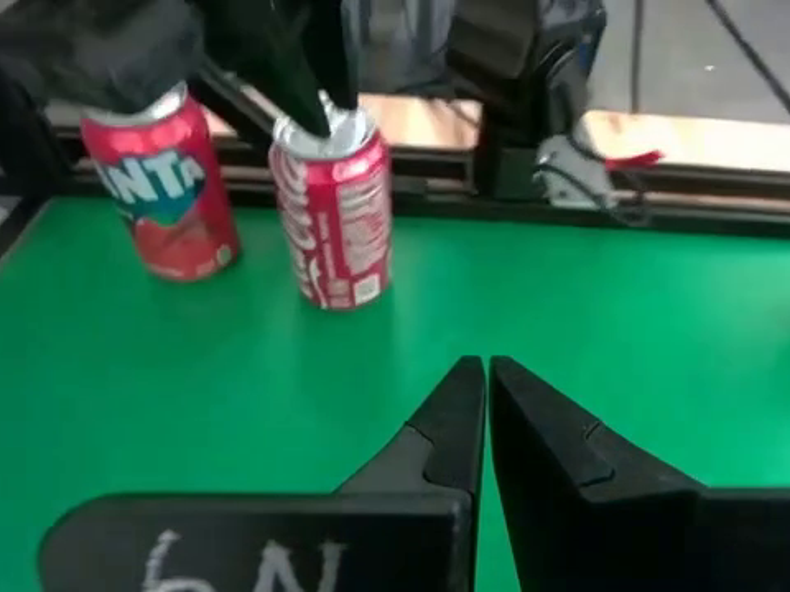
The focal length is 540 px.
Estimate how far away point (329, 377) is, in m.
0.322
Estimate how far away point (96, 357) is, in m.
0.320
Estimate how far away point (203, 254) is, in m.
0.346
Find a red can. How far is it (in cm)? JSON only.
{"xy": [165, 186], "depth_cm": 29.9}
